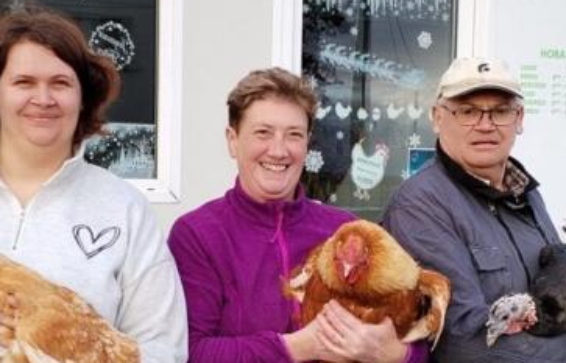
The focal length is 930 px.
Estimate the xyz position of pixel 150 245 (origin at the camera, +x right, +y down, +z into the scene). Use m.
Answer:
(-0.28, 0.13, 1.93)

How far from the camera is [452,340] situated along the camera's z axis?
7.07 feet

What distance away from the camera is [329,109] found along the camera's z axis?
5004 mm

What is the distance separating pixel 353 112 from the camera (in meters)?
5.07

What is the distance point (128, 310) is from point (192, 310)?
8.1 inches

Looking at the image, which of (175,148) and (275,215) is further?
(175,148)

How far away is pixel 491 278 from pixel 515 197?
27 cm

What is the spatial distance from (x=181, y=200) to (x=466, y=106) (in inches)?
91.3

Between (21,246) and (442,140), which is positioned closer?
(21,246)

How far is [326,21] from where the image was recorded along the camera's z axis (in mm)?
4949

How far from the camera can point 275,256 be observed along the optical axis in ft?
7.00

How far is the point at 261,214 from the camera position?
2.17 m

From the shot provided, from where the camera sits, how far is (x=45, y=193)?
74.1 inches

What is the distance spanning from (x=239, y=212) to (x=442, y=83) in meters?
0.65

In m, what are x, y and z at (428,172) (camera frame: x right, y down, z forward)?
(0.36, -0.02, 2.37)

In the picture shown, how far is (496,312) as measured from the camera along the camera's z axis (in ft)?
7.03

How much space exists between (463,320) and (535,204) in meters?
0.51

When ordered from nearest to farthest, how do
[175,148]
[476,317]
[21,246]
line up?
[21,246] → [476,317] → [175,148]

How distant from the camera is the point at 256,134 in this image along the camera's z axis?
2.12 meters

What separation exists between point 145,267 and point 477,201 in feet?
2.92

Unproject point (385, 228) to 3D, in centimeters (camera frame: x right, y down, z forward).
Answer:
(25, 12, 234)

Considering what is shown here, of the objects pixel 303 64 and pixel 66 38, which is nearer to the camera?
pixel 66 38

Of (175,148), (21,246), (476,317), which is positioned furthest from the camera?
(175,148)
